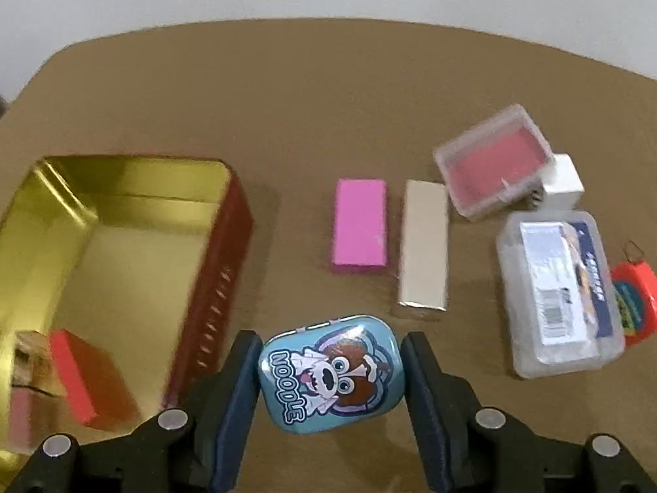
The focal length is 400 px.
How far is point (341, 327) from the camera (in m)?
0.11
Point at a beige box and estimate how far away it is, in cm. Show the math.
Pixel: (425, 250)
Endpoints: (400, 244), (448, 246)
Size in pixels = sqrt((448 - 400)**2 + (246 - 244)**2) = 48 px
True size ~ 2.9 cm
Distance = focal length * true size / size in pixels = 400 * 2.9 / 48 = 24.2 cm
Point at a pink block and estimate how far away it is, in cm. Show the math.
Pixel: (359, 223)
Endpoints: (333, 223), (386, 223)
Size in pixels = 386 - 333 = 53 px
True size ~ 3.2 cm
Distance = focal length * true size / size in pixels = 400 * 3.2 / 53 = 24.2 cm
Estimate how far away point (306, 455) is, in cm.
19.3
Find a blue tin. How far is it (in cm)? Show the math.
Pixel: (333, 382)
Endpoints: (260, 392), (400, 359)
Size in pixels = sqrt((400 - 260)**2 + (392 - 359)**2) = 144 px
True size ~ 3.9 cm
Distance = focal length * true size / size in pixels = 400 * 3.9 / 144 = 10.8 cm
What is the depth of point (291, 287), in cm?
23.9
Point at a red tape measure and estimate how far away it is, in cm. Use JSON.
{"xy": [641, 302], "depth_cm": 15.9}
